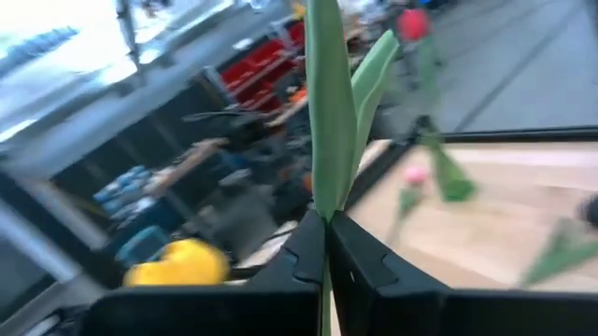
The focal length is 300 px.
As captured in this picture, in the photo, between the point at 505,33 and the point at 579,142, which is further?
the point at 505,33

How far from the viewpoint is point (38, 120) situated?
12.094ft

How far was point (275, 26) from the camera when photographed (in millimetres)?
4640

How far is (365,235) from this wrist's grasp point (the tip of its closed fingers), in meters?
0.027

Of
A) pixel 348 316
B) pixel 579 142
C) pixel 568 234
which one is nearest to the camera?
pixel 348 316

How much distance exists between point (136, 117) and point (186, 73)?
2.963 feet

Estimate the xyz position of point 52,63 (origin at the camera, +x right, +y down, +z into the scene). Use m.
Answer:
(-2.848, -1.228, 3.446)

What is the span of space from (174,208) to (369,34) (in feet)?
10.001

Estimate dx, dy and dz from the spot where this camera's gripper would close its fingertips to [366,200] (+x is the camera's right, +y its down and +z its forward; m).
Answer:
(0.151, 0.056, 0.628)

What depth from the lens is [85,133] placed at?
3.859 meters

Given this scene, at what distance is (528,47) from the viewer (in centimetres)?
288.8

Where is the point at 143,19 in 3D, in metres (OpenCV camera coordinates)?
(-2.127, -2.043, 4.066)

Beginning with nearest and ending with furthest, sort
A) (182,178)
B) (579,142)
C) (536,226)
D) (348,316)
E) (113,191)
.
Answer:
(348,316), (536,226), (579,142), (113,191), (182,178)

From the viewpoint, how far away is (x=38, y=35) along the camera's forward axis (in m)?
3.078

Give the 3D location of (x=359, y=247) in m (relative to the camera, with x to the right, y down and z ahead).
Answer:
(0.015, 0.020, 0.076)

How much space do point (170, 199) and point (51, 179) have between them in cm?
235.4

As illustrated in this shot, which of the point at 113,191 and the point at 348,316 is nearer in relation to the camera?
the point at 348,316

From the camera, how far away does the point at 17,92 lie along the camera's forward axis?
11.187 feet

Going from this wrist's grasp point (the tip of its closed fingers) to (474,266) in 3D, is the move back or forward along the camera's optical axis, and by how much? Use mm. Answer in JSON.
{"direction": "forward", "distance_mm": 319}

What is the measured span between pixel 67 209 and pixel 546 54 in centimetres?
539.9

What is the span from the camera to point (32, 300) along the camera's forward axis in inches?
141.87

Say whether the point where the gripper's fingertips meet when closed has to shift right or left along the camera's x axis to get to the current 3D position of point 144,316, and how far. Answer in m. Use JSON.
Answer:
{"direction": "left", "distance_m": 0.029}

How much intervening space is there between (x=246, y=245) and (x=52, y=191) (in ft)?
8.862

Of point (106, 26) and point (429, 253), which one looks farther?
point (106, 26)

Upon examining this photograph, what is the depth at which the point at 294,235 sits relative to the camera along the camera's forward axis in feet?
0.270

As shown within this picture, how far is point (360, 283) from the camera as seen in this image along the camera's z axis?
68 mm

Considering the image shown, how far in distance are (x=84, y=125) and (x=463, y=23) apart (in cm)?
529.1
